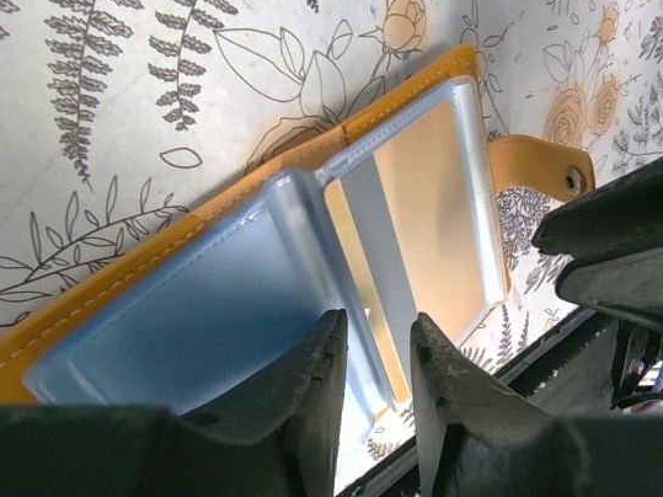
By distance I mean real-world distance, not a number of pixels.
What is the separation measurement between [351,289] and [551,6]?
140 millimetres

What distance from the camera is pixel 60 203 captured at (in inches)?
4.17

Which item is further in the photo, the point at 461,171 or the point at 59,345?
the point at 461,171

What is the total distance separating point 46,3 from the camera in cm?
9.6

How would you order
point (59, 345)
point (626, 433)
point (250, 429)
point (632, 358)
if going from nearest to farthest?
point (626, 433), point (250, 429), point (59, 345), point (632, 358)

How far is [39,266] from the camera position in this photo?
0.106 meters

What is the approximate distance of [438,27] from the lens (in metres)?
0.160

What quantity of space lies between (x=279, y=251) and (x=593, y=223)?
9.6cm

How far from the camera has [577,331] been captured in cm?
31.1

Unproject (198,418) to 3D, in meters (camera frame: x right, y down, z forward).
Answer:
(-0.018, 0.024, 0.075)

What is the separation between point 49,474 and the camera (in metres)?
0.033

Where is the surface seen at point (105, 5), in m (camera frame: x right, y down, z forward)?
(-0.041, -0.045, 0.102)

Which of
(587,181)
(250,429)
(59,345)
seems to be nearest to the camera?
(250,429)

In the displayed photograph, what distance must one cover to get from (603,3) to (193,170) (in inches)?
8.04

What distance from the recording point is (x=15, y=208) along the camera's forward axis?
0.333 feet

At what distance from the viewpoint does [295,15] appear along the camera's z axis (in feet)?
0.420

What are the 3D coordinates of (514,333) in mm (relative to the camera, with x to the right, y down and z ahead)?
(90, 42, 250)

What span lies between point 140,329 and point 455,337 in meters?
0.120

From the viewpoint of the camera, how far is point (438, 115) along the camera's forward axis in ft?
0.512

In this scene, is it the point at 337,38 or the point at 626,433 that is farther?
the point at 337,38

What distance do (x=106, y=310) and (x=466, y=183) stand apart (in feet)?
0.380

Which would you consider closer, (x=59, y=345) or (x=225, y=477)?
(x=225, y=477)
